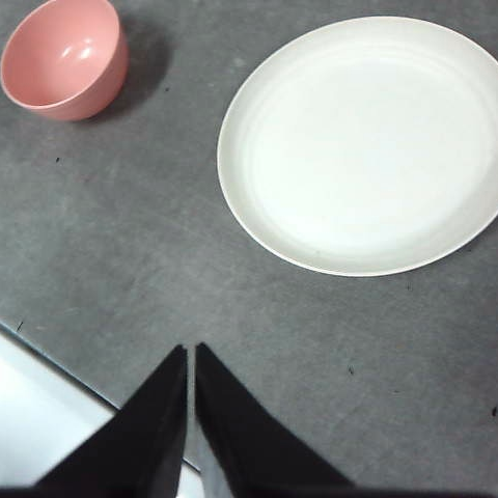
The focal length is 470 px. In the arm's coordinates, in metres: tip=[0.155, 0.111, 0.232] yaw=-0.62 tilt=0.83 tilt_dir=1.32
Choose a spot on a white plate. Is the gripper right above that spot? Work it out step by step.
White plate: at (365, 144)
Spot straight below the gripper: (308, 409)
Offset right in the picture ≈ 0.060 m
Offset up in the picture ≈ 0.186 m
Picture right, in the arm's axes = (cos(yaw), sin(yaw)) = (cos(-0.62), sin(-0.62)) = (0.814, -0.581)
Picture up, in the arm's axes = (-sin(yaw), cos(yaw)) = (0.581, 0.814)
Move = offset right · picture right + offset up · picture up = 0.060 · (0.814, -0.581) + 0.186 · (0.581, 0.814) = (0.157, 0.117) m
Target = tip + move = (0.155, 0.111) + (0.157, 0.117) = (0.312, 0.228) m
Distance to move = √(0.157² + 0.117²) = 0.196 m
Lined up (within 0.02 m)? 0.196 ≥ 0.02, so no
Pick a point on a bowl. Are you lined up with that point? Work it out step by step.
Bowl: at (63, 59)
Spot straight below the gripper: (308, 409)
Offset right in the picture ≈ -0.216 m
Offset up in the picture ≈ 0.347 m
Picture right, in the arm's axes = (cos(yaw), sin(yaw)) = (cos(-0.62), sin(-0.62)) = (0.814, -0.581)
Picture up, in the arm's axes = (-sin(yaw), cos(yaw)) = (0.581, 0.814)
Move = offset right · picture right + offset up · picture up = -0.216 · (0.814, -0.581) + 0.347 · (0.581, 0.814) = (0.026, 0.408) m
Target = tip + move = (0.155, 0.111) + (0.026, 0.408) = (0.181, 0.519) m
Distance to move = √(0.026² + 0.408²) = 0.409 m
Lined up (within 0.02 m)? 0.409 ≥ 0.02, so no
